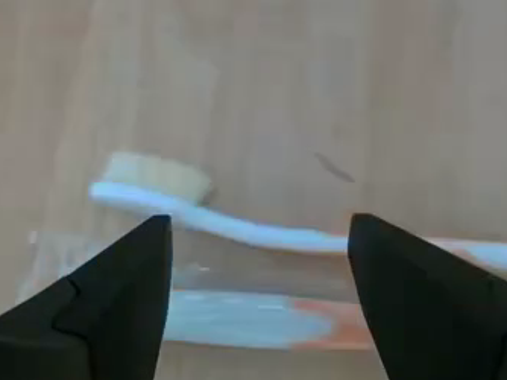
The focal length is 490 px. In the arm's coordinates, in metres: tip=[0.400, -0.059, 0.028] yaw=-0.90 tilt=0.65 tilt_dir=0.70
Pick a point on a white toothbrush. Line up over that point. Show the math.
White toothbrush: at (272, 231)
Where the gripper would land: (252, 246)
Gap right in the image ≈ 0.006 m
Gap up in the image ≈ 0.004 m
Image right, in the arm's axes = (cos(yaw), sin(yaw)) = (cos(-0.90), sin(-0.90)) = (0.622, -0.783)
Image up, in the arm's axes = (-sin(yaw), cos(yaw)) = (0.783, 0.622)
Move = gap right * image right + gap up * image up = 0.006 * (0.622, -0.783) + 0.004 * (0.783, 0.622) = (0.007, -0.002) m
New position = tip + move = (0.400, -0.059) + (0.007, -0.002) = (0.407, -0.061) m
Length of the move = sqrt(0.007^2 + (-0.002)^2) = 0.007 m
Lined up before the move (within 0.02 m)? 0.007 < 0.02, so yes
